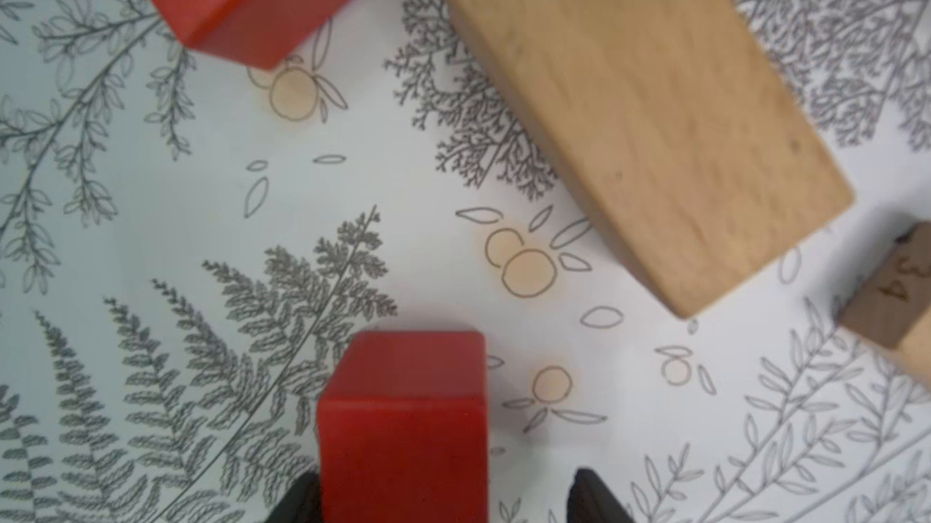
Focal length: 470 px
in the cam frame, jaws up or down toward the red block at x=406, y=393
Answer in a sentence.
It has to go up to point at the red block at x=406, y=393.

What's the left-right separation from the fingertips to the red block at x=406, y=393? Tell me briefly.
About 0.5 centimeters to the left.

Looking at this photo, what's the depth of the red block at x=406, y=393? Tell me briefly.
About 7.7 centimeters from the camera.

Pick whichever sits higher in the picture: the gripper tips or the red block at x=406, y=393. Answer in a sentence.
The red block at x=406, y=393 is higher in the picture.

